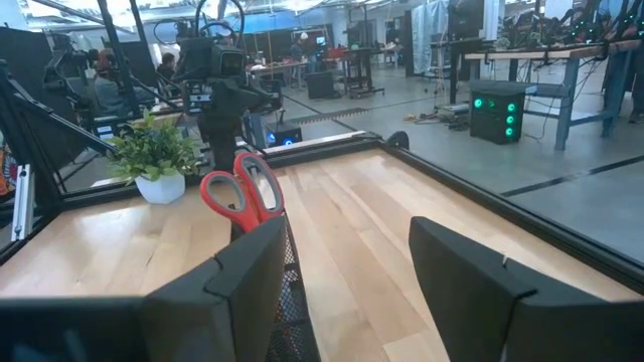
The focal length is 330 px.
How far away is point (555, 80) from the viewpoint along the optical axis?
2.926 m

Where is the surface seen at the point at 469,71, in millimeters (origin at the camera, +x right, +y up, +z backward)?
(1693, 1243, -3780)

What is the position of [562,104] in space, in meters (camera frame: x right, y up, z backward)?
(1.972, 0.619, -2.675)

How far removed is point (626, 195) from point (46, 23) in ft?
18.055

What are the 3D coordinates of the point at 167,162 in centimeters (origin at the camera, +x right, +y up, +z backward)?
(-27.9, 3.1, -59.0)

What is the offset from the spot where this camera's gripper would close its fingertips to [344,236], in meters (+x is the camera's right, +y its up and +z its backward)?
(0.019, -0.059, -0.335)

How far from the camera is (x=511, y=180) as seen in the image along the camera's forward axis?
90.82 inches

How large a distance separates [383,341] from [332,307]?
0.063 m

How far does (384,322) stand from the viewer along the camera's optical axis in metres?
0.299

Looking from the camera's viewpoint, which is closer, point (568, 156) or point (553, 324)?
point (553, 324)

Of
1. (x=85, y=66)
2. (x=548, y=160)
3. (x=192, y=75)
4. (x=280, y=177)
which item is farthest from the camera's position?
(x=548, y=160)

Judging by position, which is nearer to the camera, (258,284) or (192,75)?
(258,284)

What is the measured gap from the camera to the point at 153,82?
2885 millimetres

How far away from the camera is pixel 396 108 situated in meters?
4.620

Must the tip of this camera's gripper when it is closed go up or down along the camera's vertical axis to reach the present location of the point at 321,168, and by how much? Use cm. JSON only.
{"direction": "up", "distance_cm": 4.2}

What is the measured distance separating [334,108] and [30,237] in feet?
14.129

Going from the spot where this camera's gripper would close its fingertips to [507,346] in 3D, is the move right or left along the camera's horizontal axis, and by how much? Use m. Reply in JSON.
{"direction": "right", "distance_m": 0.024}

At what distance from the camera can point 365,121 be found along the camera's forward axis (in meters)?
4.154

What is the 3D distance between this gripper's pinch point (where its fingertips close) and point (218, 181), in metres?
0.229

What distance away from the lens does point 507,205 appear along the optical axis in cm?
42.7

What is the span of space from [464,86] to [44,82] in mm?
4128

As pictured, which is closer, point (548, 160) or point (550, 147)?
point (548, 160)

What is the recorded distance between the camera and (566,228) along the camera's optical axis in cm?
36.1

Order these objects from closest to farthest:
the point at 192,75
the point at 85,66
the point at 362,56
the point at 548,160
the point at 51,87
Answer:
the point at 192,75, the point at 51,87, the point at 85,66, the point at 548,160, the point at 362,56

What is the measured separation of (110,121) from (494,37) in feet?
11.483

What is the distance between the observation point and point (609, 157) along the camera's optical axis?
2462mm

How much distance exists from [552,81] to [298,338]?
3524mm
